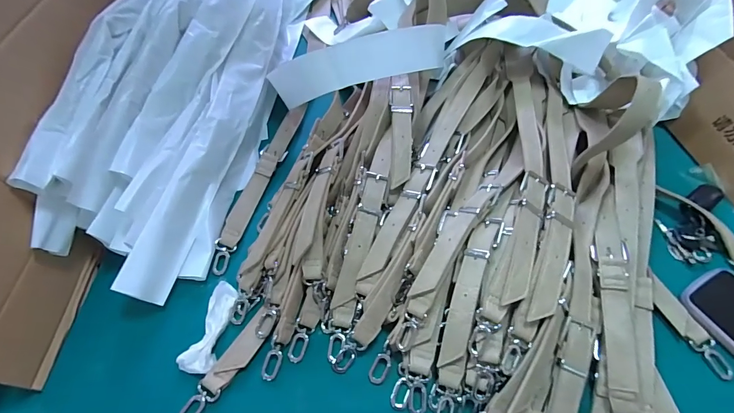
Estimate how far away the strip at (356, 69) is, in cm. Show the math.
Edges: (272, 86), (445, 38)
Physical size ~ 25.6 cm
Size in the image = sqrt((445 - 272)**2 + (86 - 38)**2) = 180 px
Focal length ~ 370 px
Depth = focal length * physical size / size in the image = 370 * 25.6 / 180 = 52.6 cm
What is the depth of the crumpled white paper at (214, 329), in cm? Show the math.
Edges: (234, 288), (189, 373)
Physical size ~ 10.3 cm
Size in the image = sqrt((234 - 189)**2 + (373 - 288)**2) = 96 px
Depth = focal length * physical size / size in the image = 370 * 10.3 / 96 = 39.7 cm
